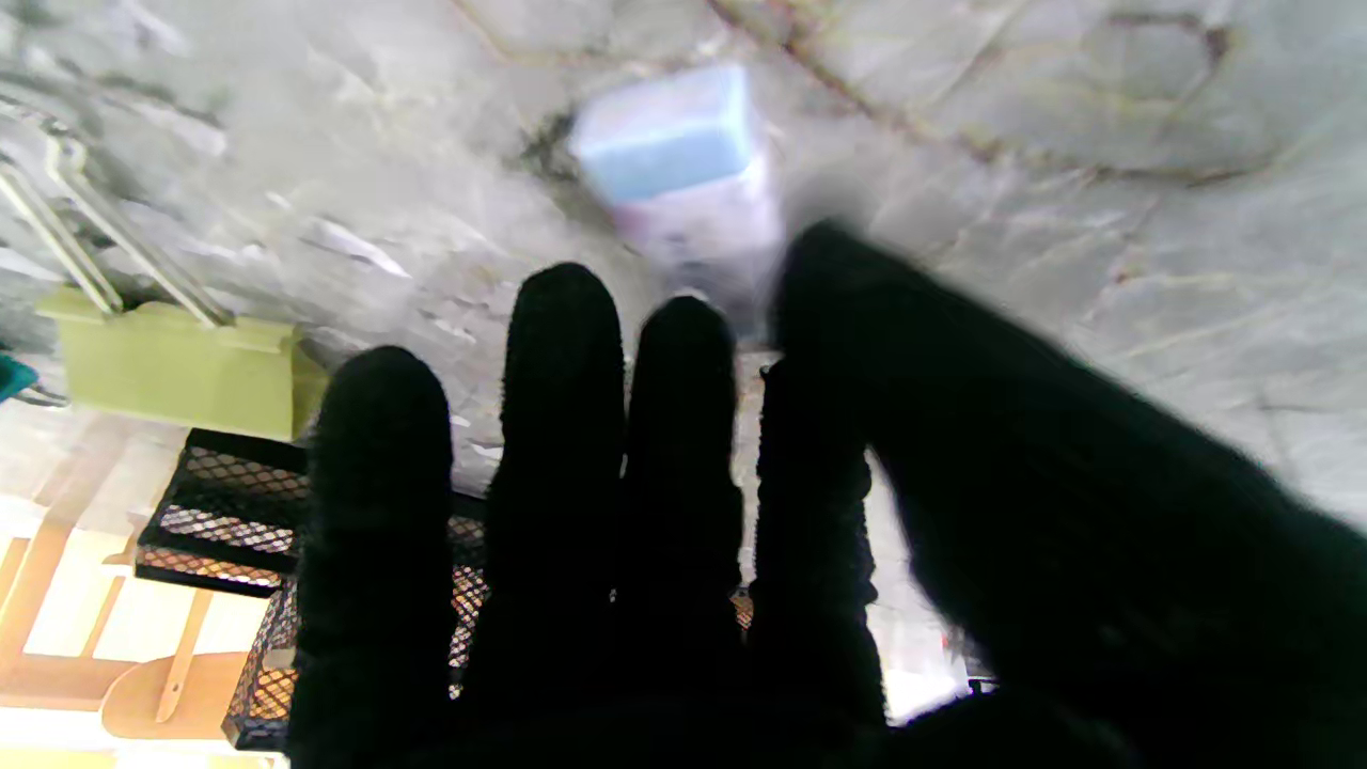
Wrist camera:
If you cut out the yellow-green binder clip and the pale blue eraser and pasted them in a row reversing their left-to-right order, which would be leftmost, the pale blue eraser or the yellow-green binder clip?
the pale blue eraser

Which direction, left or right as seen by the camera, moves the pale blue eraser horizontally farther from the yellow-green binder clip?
right

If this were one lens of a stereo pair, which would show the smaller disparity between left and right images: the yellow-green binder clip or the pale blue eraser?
the yellow-green binder clip

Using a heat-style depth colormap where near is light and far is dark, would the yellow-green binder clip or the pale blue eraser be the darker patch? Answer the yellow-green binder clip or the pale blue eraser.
the yellow-green binder clip

